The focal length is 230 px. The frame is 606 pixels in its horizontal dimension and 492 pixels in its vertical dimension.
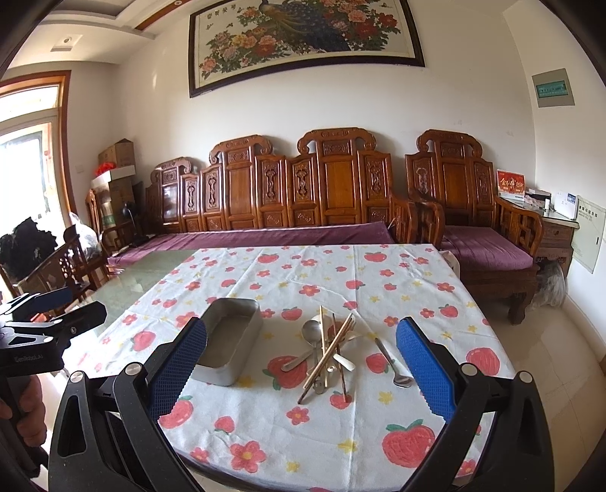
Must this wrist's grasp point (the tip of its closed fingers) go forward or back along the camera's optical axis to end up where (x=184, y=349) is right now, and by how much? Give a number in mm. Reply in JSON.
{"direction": "back", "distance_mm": 46}

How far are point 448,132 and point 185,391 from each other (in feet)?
6.029

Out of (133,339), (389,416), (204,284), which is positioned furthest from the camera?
(204,284)

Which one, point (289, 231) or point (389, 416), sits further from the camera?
point (289, 231)

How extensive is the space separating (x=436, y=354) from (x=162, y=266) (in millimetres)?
1052

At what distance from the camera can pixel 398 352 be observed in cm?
39.3

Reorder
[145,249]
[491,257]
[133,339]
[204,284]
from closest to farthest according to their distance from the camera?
1. [133,339]
2. [204,284]
3. [491,257]
4. [145,249]

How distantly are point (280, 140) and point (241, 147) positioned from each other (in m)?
0.295

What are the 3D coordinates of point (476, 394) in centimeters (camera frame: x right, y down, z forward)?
(5.6, 4.4, 4.9)

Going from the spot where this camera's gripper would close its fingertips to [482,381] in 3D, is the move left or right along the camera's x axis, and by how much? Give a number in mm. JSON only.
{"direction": "right", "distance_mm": 61}

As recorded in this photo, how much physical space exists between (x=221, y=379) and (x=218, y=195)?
5.117ft

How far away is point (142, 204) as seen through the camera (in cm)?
185.2

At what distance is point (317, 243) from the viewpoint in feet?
4.073

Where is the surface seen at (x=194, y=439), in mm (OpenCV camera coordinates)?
(-168, 288, 251)

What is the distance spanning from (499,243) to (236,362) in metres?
1.365

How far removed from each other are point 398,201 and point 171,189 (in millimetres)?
1786

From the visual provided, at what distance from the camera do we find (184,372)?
81mm

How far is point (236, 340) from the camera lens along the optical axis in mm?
472

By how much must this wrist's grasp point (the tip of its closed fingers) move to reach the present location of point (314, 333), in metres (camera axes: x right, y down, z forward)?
(0.025, 0.119, 0.321)

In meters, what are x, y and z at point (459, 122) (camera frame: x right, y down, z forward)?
(1.115, -0.944, 1.164)

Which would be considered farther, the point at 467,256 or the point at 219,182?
the point at 219,182

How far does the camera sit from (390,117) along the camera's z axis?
1291 mm

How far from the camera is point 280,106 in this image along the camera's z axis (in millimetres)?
1405

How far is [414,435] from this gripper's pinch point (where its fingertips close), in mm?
296

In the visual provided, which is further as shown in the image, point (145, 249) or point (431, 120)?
point (145, 249)

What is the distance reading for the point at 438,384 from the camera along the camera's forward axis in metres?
0.064

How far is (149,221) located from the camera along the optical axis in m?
1.859
